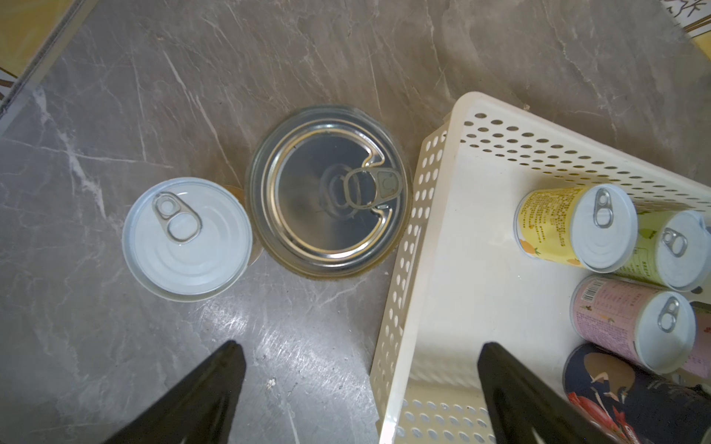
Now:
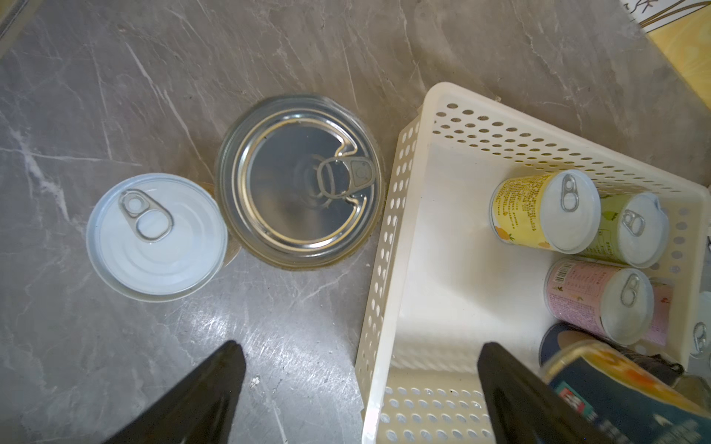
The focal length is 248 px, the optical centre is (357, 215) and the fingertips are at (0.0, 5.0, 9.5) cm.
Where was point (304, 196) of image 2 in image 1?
[330, 205]
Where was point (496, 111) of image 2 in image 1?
[527, 122]
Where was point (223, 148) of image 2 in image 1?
[255, 156]
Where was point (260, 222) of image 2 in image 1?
[286, 230]
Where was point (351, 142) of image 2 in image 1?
[378, 153]
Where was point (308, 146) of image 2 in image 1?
[336, 156]
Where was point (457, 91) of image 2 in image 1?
[486, 101]
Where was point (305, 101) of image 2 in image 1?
[334, 111]
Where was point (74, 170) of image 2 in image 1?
[112, 171]
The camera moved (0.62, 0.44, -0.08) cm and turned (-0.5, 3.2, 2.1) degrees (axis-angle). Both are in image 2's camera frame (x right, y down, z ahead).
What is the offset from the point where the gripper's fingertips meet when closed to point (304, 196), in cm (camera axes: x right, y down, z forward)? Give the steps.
Same point in image 1: (330, 205)
Lens distortion: small
With the camera's turn undone = (330, 205) rotated by (0.5, -3.2, -2.1) degrees = (315, 204)
Disparity in x = 315 − 304 = 11 px
Pixels from centre = 315 − 357 = -42 px
Depth = (focal length × move right − pixels from centre × move ahead) / disparity = (248 × 0.62 − (-42) × (-0.08)) / 11 = (153.76 − 3.36) / 11 = 150.4 / 11 = 13.7 cm
Right of the camera = (x − centre x) × depth / focal length = (304 − 357) × 13.7 / 248 = -2.9 cm
Down from the camera = (y − centre y) × depth / focal length = (196 − 215) × 13.7 / 248 = -1.0 cm
From the fingertips = (right, down, depth) − fingertips = (-2.9, -1.0, 13.7) − (0.0, 5.0, 9.5) = (-2.9, -6.0, 4.2) cm
Is that point where the fingertips would close? no
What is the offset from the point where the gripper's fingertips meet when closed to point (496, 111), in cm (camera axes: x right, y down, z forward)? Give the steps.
Same point in image 1: (527, 122)
Lens distortion: small
With the camera's turn undone = (527, 122) rotated by (0.5, -3.2, -2.1) degrees = (505, 117)
Disparity in x = 505 − 496 = 9 px, too small to triangulate
Depth by eye ≈ 19.1 cm
Right of the camera ≈ 10.7 cm
Down from the camera ≈ -7.5 cm
From the fingertips = (right, down, depth) − fingertips = (10.7, -7.5, 19.1) − (0.0, 5.0, 9.5) = (10.7, -12.5, 9.6) cm
Is that point where the fingertips would close? no
